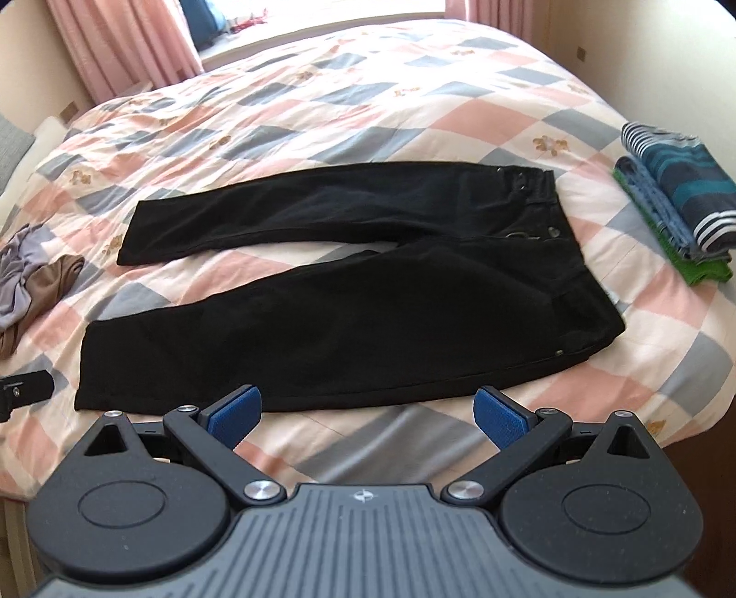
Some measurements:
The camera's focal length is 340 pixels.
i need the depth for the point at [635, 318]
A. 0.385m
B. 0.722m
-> A
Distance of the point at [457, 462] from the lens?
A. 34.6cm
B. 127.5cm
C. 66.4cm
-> A
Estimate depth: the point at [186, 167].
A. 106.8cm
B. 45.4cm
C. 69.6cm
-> C
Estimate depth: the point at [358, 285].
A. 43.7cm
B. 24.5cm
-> A
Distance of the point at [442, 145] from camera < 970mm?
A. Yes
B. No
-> A
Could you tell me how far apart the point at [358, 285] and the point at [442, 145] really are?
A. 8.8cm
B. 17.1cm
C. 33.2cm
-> C
